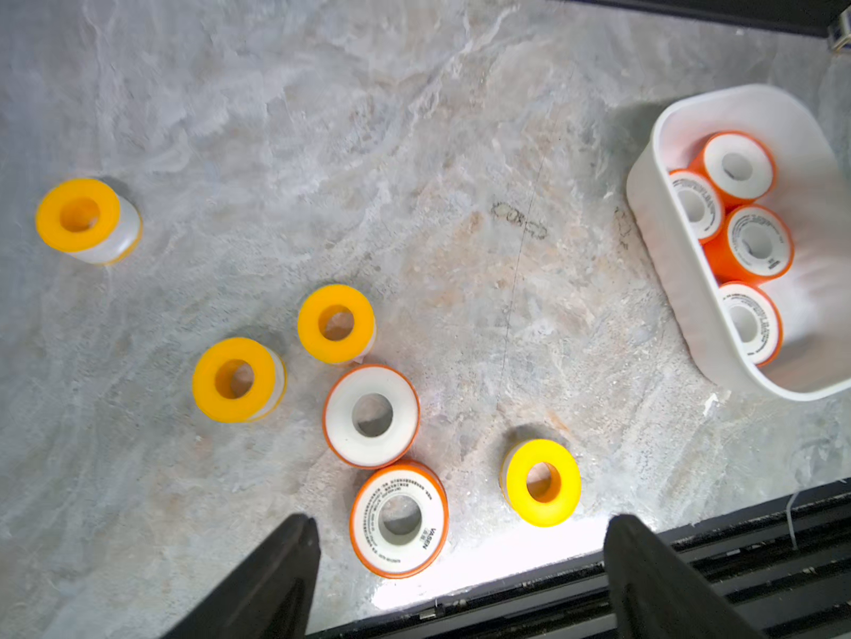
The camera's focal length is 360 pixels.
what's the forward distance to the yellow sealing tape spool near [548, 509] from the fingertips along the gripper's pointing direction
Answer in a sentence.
The approach depth from the fingertips to the yellow sealing tape spool near [548, 509] is about 0.120 m.
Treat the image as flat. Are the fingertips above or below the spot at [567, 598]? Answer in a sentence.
The fingertips appear above the spot at [567, 598] in the image.
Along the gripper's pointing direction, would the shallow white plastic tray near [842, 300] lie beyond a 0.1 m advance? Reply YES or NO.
YES
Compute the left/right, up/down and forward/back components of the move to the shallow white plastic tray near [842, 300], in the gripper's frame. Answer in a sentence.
Measured from the fingertips in the gripper's frame, the shallow white plastic tray near [842, 300] lies 0.361 m right, 0.045 m down and 0.248 m forward.
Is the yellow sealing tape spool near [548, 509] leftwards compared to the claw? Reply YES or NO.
NO
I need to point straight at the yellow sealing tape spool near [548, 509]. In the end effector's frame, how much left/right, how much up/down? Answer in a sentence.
To line the gripper up with the yellow sealing tape spool near [548, 509] in its own frame, it should move 0.066 m right and 0.152 m down.
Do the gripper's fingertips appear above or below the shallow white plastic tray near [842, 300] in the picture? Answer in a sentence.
The gripper's fingertips appear below the shallow white plastic tray near [842, 300] in the picture.
